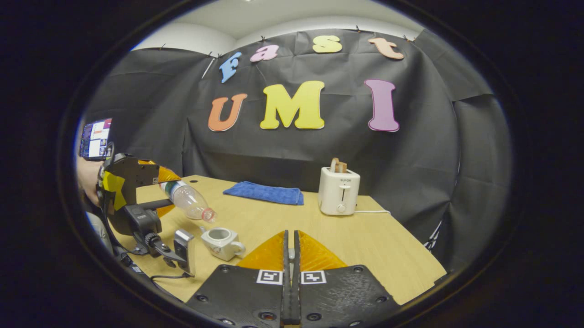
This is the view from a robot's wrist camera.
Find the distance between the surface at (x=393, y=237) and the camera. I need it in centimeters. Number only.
29.1

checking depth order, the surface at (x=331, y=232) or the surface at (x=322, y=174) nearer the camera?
surface at (x=331, y=232)

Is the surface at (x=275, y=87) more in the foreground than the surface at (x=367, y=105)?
no

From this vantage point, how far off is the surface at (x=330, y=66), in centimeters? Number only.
60.9

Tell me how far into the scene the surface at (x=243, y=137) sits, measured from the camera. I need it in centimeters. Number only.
80.5

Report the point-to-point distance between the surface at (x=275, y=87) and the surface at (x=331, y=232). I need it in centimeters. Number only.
85.9

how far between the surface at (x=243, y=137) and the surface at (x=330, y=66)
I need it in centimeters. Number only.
70.5

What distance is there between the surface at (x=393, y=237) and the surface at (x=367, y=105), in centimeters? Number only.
60.6

